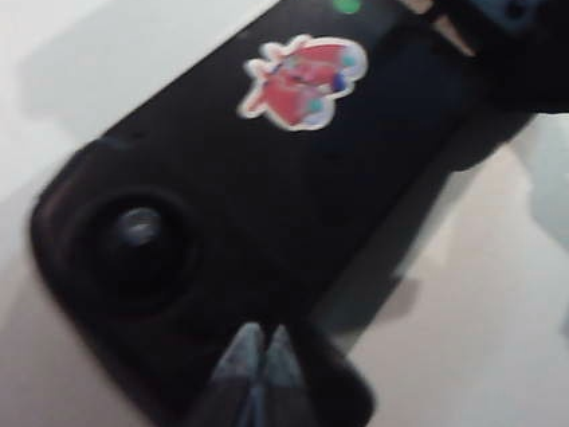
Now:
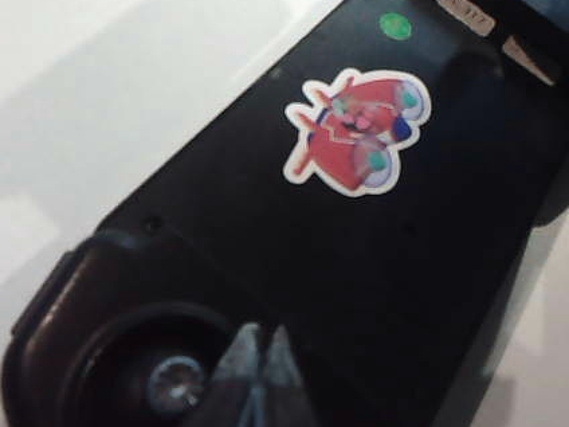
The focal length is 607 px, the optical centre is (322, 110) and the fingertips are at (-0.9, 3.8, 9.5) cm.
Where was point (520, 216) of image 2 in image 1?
[423, 156]
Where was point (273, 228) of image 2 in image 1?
[227, 148]
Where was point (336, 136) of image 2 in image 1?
[285, 85]
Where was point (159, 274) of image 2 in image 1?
[140, 168]
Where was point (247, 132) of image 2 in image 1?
[215, 78]
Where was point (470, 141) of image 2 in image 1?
[394, 96]
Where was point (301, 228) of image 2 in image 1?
[248, 150]
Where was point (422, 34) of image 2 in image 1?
[367, 10]
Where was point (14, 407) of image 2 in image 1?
[36, 237]
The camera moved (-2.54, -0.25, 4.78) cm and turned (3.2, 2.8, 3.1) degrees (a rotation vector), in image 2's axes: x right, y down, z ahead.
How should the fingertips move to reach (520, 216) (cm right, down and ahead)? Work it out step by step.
Match in image 1: (423, 156)
Lens distortion: small
Corrected for the turn = (423, 156) rotated by (-3.2, -2.8, -3.1) degrees = (396, 185)
Parallax in x = 396 - 520 = -124 px
Pixels from centre = 396 - 322 = 74 px
Depth = (focal length * move right - pixels from centre * move ahead) / parallax = (607 * (-2.54) - 74 * 4.78) / (-124) = (-1541.78 - 353.72) / (-124) = -1895.5 / (-124) = 15.3 cm
Right of the camera = (x - centre x) * depth / focal length = (520 - 322) * 15.3 / 607 = 5.0 cm
Down from the camera = (y - centre y) * depth / focal length = (216 - 110) * 15.3 / 607 = 2.7 cm
Offset = (right, down, depth) - fingertips = (5.0, 2.7, 15.3) - (-0.9, 3.8, 9.5) = (5.9, -1.1, 5.8) cm
Is that point where the fingertips would close? no
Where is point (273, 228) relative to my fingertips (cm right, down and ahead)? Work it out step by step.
Match in image 1: (227, 148)
Lens distortion: small
Corrected for the turn = (227, 148) rotated by (-3.2, -2.8, -3.1) degrees = (199, 189)
Parallax in x = 199 - 273 = -74 px
Pixels from centre = 199 - 322 = -123 px
Depth = (focal length * move right - pixels from centre * move ahead) / parallax = (607 * (-2.54) - (-123) * 4.78) / (-74) = (-1541.78 - (-587.94)) / (-74) = -953.84 / (-74) = 12.9 cm
Right of the camera = (x - centre x) * depth / focal length = (273 - 322) * 12.9 / 607 = -1.0 cm
Down from the camera = (y - centre y) * depth / focal length = (228 - 110) * 12.9 / 607 = 2.5 cm
Offset = (right, down, depth) - fingertips = (-1.0, 2.5, 12.9) - (-0.9, 3.8, 9.5) = (-0.1, -1.3, 3.4) cm
Is that point where the fingertips would close? no
